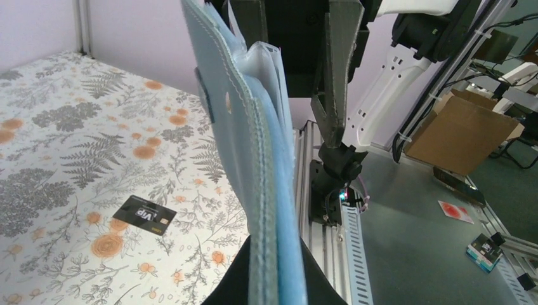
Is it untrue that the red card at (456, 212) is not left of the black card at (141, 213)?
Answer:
no
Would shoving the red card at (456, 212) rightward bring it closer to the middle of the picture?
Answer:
no
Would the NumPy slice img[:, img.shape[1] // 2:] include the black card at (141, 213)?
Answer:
no
